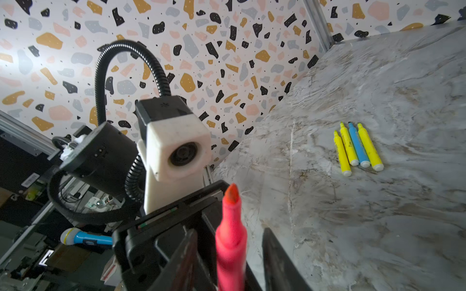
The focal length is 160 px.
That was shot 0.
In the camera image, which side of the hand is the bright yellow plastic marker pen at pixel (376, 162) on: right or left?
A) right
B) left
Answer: A)
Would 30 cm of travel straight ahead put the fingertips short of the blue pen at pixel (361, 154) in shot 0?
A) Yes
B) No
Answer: B)
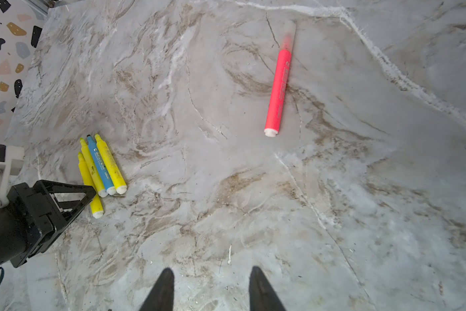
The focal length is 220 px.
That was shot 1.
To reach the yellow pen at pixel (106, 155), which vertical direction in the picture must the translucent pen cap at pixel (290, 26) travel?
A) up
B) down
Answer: B)
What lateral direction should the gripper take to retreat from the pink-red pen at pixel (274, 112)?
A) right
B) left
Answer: B)
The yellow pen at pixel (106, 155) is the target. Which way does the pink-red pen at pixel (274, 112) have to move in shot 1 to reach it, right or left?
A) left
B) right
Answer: A)
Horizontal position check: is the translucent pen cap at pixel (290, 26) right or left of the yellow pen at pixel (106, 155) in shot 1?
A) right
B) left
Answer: A)
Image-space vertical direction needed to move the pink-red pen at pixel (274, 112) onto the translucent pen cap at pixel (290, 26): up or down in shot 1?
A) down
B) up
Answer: B)
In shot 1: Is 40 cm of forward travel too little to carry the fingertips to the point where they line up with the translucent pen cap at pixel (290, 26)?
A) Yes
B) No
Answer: B)
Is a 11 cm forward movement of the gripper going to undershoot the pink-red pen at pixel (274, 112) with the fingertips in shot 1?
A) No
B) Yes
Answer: B)
